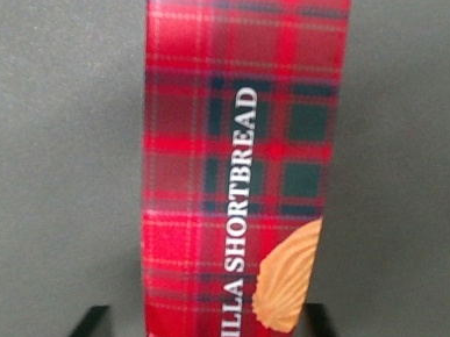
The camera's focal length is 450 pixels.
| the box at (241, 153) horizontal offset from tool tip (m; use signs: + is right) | 0.013 |
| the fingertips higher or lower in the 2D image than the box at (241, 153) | lower |
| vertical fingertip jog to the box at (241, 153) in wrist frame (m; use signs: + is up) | 0.067 |
